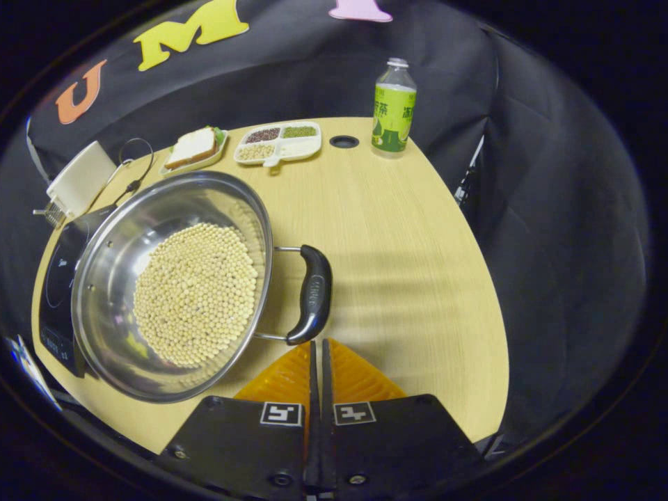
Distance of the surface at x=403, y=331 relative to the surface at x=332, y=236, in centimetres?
Approx. 14.3 cm

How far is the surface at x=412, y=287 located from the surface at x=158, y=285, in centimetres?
Approx. 29.5 cm

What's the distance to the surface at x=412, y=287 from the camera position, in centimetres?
Approx. 22.2 cm

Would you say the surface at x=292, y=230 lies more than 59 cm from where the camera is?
No

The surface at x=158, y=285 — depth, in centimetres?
Approx. 20.6 cm

